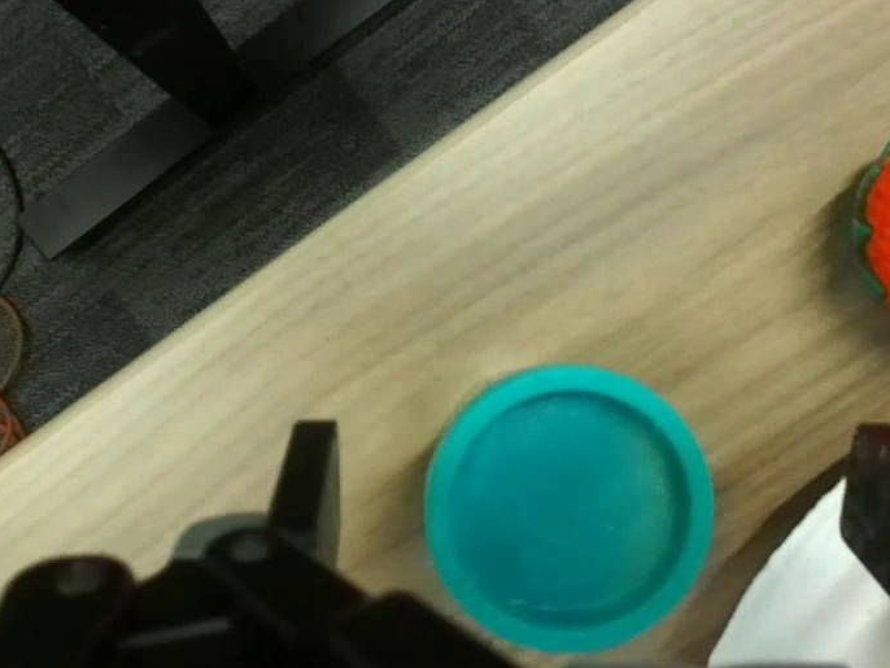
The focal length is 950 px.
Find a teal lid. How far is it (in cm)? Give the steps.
Location: (571, 483)
Edge pixels: (426, 509), (712, 509)
Apparent span = 712 - 426 = 286 px
Physical span ~ 5.1 cm
Depth = focal length * physical span / apparent span = 950 * 5.1 / 286 = 16.9 cm
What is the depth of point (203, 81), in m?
1.028
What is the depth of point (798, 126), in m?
0.221
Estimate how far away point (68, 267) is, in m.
1.305
